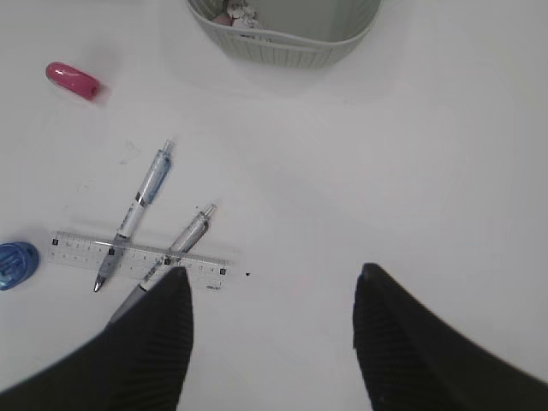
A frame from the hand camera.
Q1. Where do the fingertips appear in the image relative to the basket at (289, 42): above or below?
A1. Below

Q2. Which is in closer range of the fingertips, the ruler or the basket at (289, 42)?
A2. The basket

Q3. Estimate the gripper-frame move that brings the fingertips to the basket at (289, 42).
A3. Right by 1.8 cm, up by 4.3 cm, forward by 22.9 cm

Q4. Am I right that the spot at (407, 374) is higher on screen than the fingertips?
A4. No

